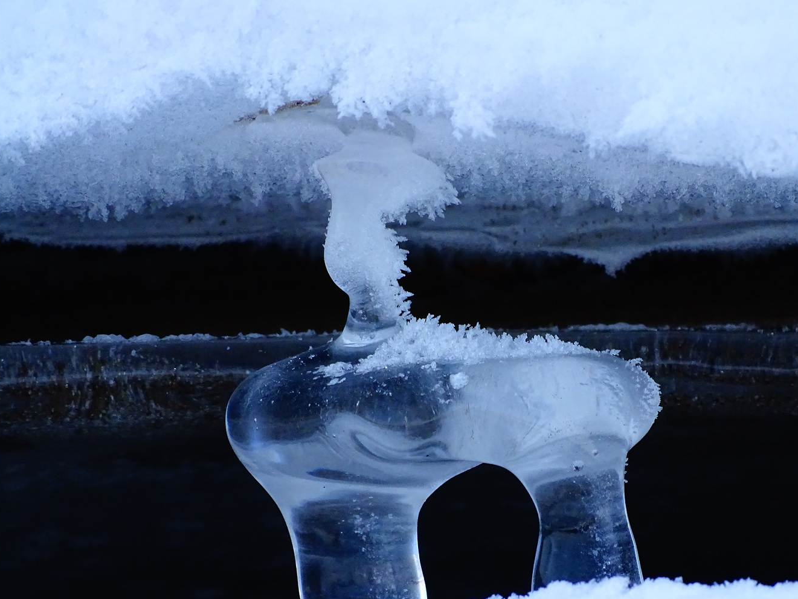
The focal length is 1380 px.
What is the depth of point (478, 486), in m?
0.80
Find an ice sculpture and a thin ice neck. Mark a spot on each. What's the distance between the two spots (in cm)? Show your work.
Ice sculpture: at (427, 416), depth ≈ 54.5 cm
Thin ice neck: at (366, 234), depth ≈ 56.4 cm
Offset across the image ≈ 7.8 cm
Depth offset = 56.4 - 54.5 = 1.9 cm
Total distance = sqrt(offset across the image^2 + depth offset^2) = sqrt(7.8^2 + 1.9^2) = 8.0 cm
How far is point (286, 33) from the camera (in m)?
0.55
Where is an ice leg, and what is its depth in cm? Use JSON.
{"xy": [583, 522], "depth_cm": 56.6}
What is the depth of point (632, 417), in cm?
55.8
